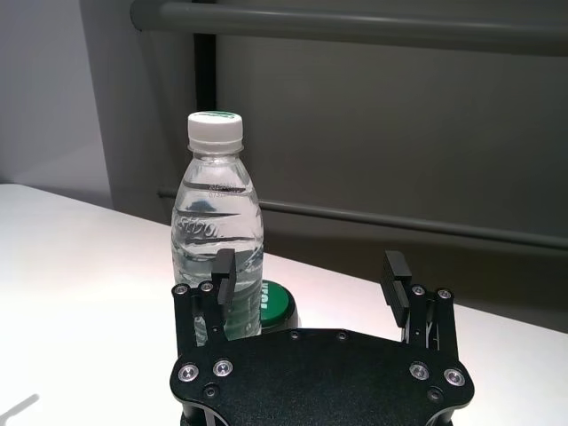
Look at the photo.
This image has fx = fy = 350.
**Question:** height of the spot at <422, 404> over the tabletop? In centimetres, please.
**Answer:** 17.3

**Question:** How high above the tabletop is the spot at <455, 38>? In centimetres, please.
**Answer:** 28.3

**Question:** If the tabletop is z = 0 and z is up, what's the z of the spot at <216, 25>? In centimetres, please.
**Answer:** 28.2

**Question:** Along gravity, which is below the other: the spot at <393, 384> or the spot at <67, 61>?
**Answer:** spot at <393, 384>

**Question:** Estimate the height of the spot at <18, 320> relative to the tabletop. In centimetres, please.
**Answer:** 0.0

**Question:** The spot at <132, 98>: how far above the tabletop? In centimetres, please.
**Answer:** 16.1

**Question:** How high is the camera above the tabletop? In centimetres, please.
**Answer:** 25.9

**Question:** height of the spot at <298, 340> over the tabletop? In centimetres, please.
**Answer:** 17.4

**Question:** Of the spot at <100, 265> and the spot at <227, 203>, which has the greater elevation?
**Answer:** spot at <227, 203>

